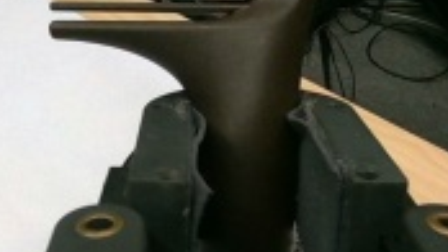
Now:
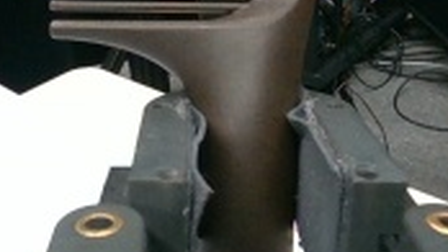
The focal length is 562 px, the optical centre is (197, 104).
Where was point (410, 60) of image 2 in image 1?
[389, 11]
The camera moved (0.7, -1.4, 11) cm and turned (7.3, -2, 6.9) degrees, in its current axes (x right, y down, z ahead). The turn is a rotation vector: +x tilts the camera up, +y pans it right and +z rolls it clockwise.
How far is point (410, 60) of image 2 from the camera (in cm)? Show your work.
Match in image 1: (389, 11)
Lens distortion: small
Corrected for the turn = (389, 11) rotated by (-7.3, 2, -6.9) degrees = (400, 59)
Shift in x = 400 - 410 = -10 px
Pixels from centre = 400 - 197 = 203 px
Depth = (focal length * move right - pixels from centre * move ahead) / shift = (562 * 0.7 - 203 * 11) / (-10) = (393.4 - 2233) / (-10) = -1839.6 / (-10) = 184.0 cm
